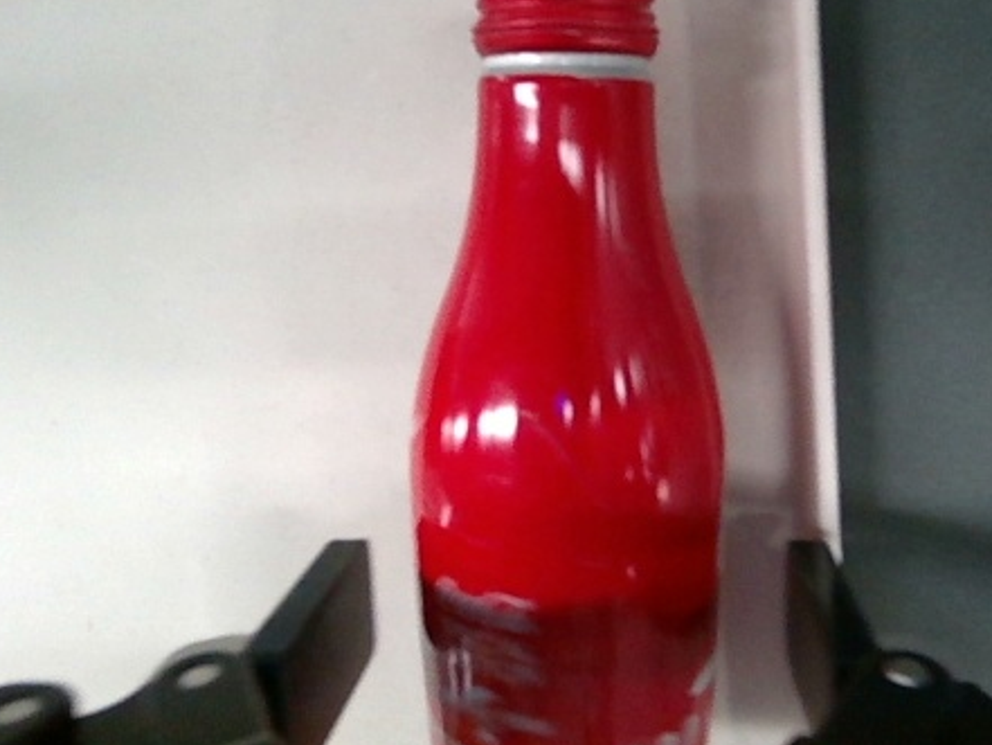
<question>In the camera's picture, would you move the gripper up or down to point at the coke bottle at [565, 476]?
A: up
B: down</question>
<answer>A</answer>
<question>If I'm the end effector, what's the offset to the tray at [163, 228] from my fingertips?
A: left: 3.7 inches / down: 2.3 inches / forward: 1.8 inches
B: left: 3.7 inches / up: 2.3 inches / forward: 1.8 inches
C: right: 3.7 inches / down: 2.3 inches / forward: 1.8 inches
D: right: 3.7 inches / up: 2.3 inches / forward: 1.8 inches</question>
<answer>B</answer>
